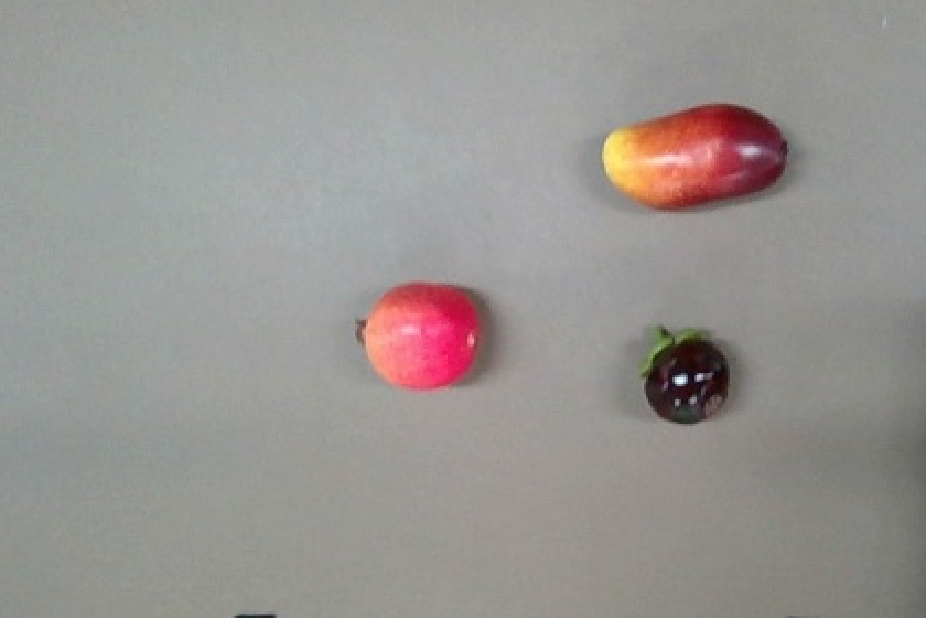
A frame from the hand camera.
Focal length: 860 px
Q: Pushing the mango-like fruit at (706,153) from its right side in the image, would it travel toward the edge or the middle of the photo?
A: The middle
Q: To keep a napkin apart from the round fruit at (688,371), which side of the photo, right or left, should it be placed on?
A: Left
